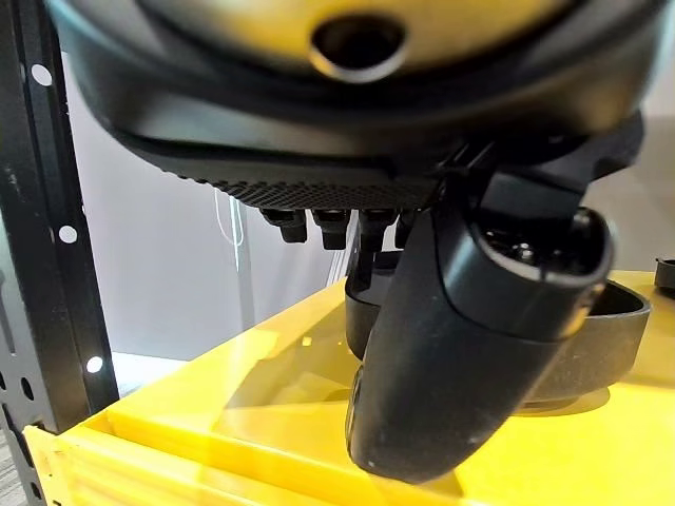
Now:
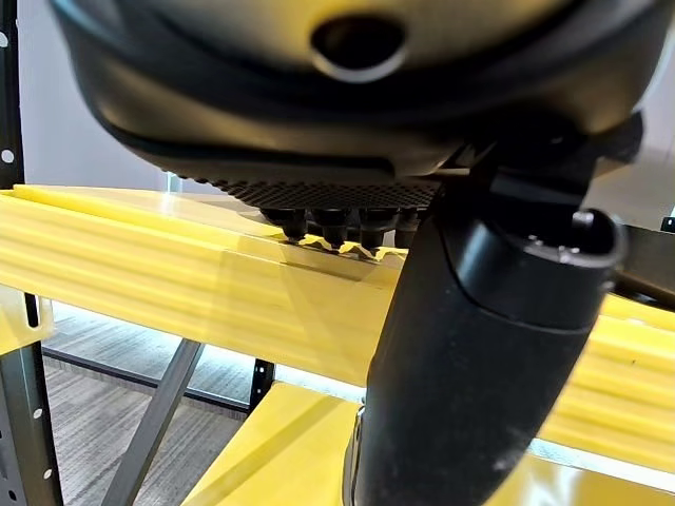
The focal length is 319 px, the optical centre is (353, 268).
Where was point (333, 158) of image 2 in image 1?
on the gripper
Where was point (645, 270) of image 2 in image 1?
out of view
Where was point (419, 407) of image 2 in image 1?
on the gripper
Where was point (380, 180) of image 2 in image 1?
on the gripper
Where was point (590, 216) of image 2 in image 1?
on the gripper
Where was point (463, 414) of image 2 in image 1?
on the gripper
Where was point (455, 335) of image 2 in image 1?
on the gripper
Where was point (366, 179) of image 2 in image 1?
on the gripper
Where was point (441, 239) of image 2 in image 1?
on the gripper
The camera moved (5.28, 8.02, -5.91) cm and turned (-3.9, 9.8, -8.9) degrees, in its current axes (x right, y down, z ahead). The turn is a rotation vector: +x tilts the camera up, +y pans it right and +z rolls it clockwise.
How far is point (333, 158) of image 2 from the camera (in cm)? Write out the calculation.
In image 1: it moves with the camera, so can't triangulate
Depth by eye ≈ 6.0 cm
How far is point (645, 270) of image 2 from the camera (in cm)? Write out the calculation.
In image 1: out of view, so can't triangulate
Depth by eye ≈ 14.3 cm
